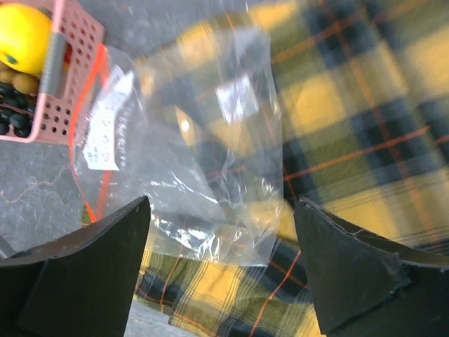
What lateral offset separates the white label near x=237, y=101 from the gripper's fingertips in centimetres?
Answer: 1.8 to the right
What lateral offset separates the yellow fruit near x=25, y=26 from the gripper's fingertips in centimetres?
Answer: 23.7 to the left
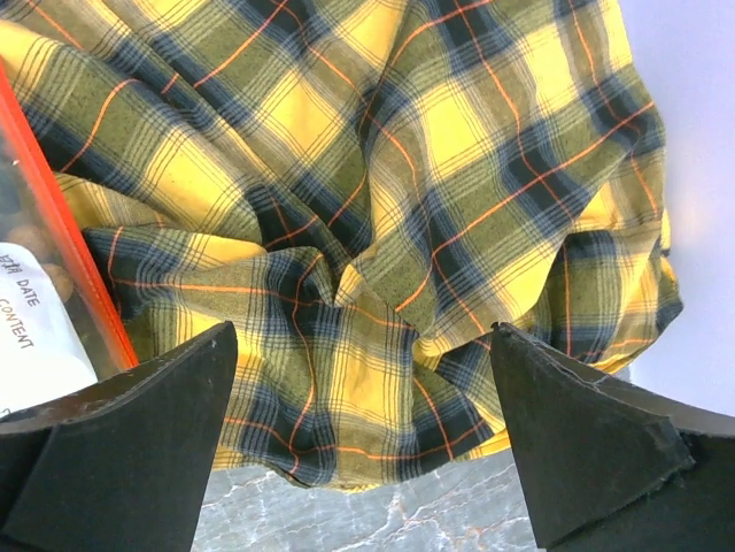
What lateral offset separates the white label from the gripper's fingertips in centimetres?
Answer: 14.4 to the left
